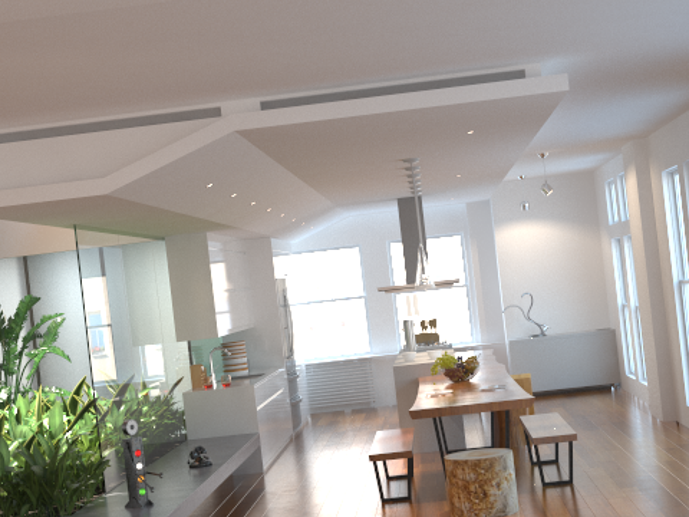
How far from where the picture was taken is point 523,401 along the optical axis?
8.88 m

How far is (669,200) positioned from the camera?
1152cm

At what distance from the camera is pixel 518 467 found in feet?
33.9

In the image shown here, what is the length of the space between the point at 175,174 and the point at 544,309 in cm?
945

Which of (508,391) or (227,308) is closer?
(508,391)

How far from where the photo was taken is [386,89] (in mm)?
7010

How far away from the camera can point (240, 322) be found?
13181 millimetres

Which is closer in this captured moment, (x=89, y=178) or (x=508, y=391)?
(x=89, y=178)

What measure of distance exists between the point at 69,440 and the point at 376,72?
12.0ft

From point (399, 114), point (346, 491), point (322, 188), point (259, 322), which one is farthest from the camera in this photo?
point (259, 322)

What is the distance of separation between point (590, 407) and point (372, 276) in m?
3.91

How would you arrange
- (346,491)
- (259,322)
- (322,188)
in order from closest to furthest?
(346,491) < (322,188) < (259,322)

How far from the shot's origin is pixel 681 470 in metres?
9.34

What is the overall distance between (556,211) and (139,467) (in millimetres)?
9128

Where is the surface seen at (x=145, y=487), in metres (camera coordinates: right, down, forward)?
(-1.27, 1.47, 8.11)

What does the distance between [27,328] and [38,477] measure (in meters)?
4.79

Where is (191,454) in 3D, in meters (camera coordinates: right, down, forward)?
(-1.17, 1.50, 9.69)

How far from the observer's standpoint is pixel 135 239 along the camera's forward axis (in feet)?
35.0

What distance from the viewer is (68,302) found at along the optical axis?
12537 millimetres

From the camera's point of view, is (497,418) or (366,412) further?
(366,412)

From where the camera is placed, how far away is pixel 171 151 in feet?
22.7

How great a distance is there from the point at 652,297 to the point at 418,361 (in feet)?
7.57

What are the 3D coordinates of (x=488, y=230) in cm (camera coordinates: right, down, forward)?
(188, -36, 1658)
